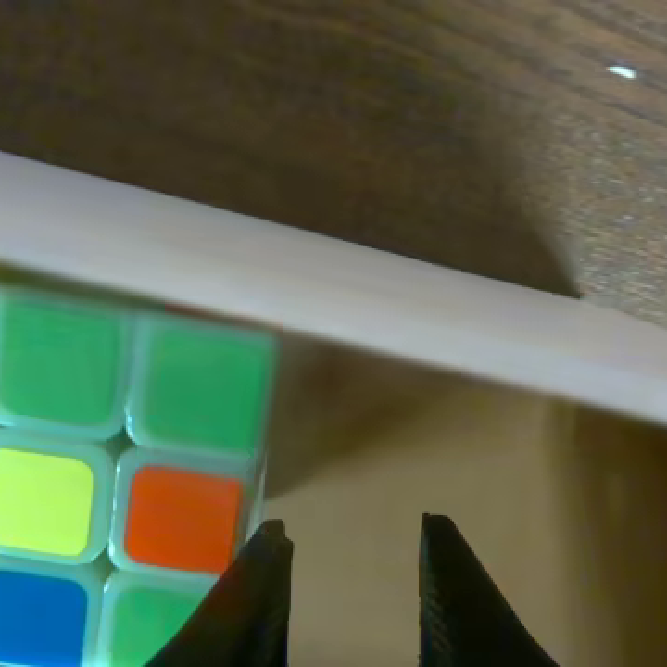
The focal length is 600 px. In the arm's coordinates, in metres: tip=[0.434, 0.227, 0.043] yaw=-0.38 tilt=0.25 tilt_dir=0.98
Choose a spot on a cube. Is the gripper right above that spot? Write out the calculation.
Cube: at (43, 478)
Going straight down, the gripper lands at: (327, 438)
Gap right in the image ≈ -0.049 m
Gap up in the image ≈ 0.009 m, ignoring height (the point only appears below the landing spot because of the viewpoint)
Image right, in the arm's axes = (cos(yaw), sin(yaw)) = (cos(-0.38), sin(-0.38)) = (0.929, -0.371)
Image up, in the arm's axes = (-sin(yaw), cos(yaw)) = (0.371, 0.929)
Move = gap right × image right + gap up × image up = -0.049 × (0.929, -0.371) + 0.009 × (0.371, 0.929) = (-0.042, 0.027) m
Target = tip + move = (0.434, 0.227) + (-0.042, 0.027) = (0.392, 0.254) m
Distance to move = √((-0.042)² + 0.027²) = 0.050 m
Lined up (within 0.02 m)? 0.050 ≥ 0.02, so no
